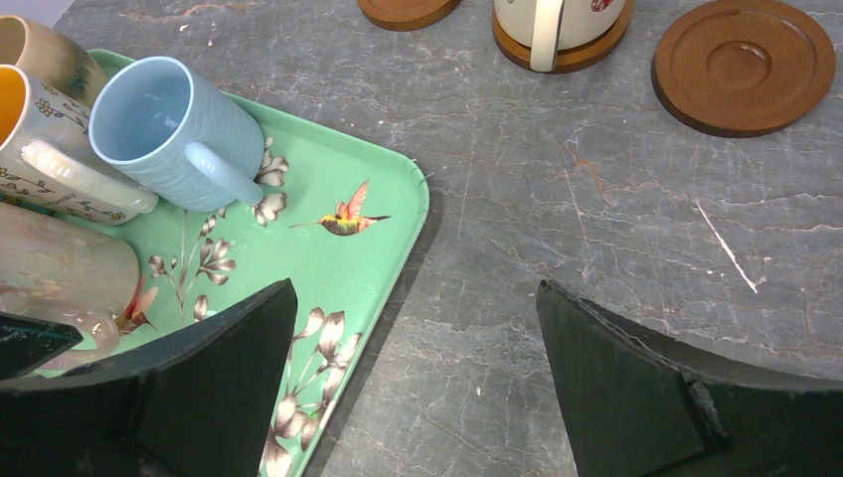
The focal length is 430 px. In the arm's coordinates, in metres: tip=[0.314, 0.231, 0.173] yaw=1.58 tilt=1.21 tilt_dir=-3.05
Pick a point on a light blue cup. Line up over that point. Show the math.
Light blue cup: pixel (171, 148)
Going straight down, the gripper lands at: (469, 334)
Offset right in the picture ≈ -0.192 m
Offset up in the picture ≈ 0.123 m
Picture right, in the arm's axes = (cos(yaw), sin(yaw)) = (cos(1.58), sin(1.58)) = (-0.009, 1.000)
Picture up, in the arm's axes = (-sin(yaw), cos(yaw)) = (-1.000, -0.009)
Move = offset right × picture right + offset up × picture up = -0.192 × (-0.009, 1.000) + 0.123 × (-1.000, -0.009) = (-0.121, -0.193) m
New position = tip + move = (0.314, 0.231) + (-0.121, -0.193) = (0.193, 0.038) m
Distance to move = √((-0.121)² + (-0.193)²) = 0.228 m
Lined up already (within 0.02 m)? 0.228 ≥ 0.02, so no
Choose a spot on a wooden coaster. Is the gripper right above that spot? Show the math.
Wooden coaster: pixel (745, 59)
Going straight down, the gripper lands at: (469, 334)
Offset right in the picture ≈ 0.206 m
Offset up in the picture ≈ 0.186 m
Picture right, in the arm's axes = (cos(yaw), sin(yaw)) = (cos(1.58), sin(1.58)) = (-0.009, 1.000)
Picture up, in the arm's axes = (-sin(yaw), cos(yaw)) = (-1.000, -0.009)
Move = offset right × picture right + offset up × picture up = 0.206 × (-0.009, 1.000) + 0.186 × (-1.000, -0.009) = (-0.188, 0.204) m
New position = tip + move = (0.314, 0.231) + (-0.188, 0.204) = (0.126, 0.435) m
Distance to move = √((-0.188)² + 0.204²) = 0.277 m
Lined up (within 0.02 m)? 0.277 ≥ 0.02, so no
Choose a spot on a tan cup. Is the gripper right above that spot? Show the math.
Tan cup: pixel (36, 49)
Going straight down, the gripper lands at: (469, 334)
Offset right in the picture ≈ -0.350 m
Offset up in the picture ≈ 0.238 m
Picture right, in the arm's axes = (cos(yaw), sin(yaw)) = (cos(1.58), sin(1.58)) = (-0.009, 1.000)
Picture up, in the arm's axes = (-sin(yaw), cos(yaw)) = (-1.000, -0.009)
Move = offset right × picture right + offset up × picture up = -0.350 × (-0.009, 1.000) + 0.238 × (-1.000, -0.009) = (-0.235, -0.352) m
New position = tip + move = (0.314, 0.231) + (-0.235, -0.352) = (0.079, -0.121) m
Distance to move = √((-0.235)² + (-0.352)²) = 0.423 m
Lined up (within 0.02 m)? 0.423 ≥ 0.02, so no
